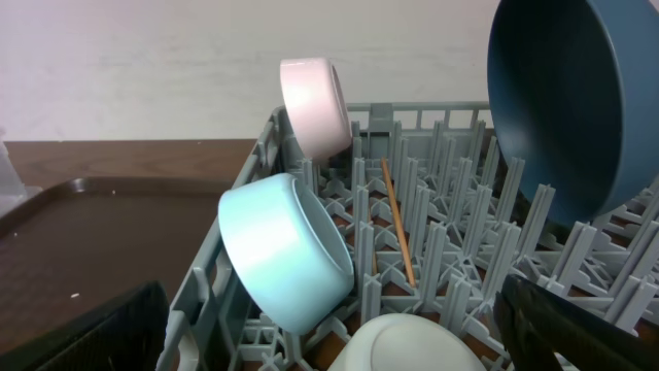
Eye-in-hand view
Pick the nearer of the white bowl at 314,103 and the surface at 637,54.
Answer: The surface at 637,54.
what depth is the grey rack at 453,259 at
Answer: It's roughly 32.4 cm from the lens.
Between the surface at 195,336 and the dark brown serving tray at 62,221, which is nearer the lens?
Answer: The surface at 195,336 is nearer.
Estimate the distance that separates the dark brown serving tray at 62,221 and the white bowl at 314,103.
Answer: About 35.5 cm apart.
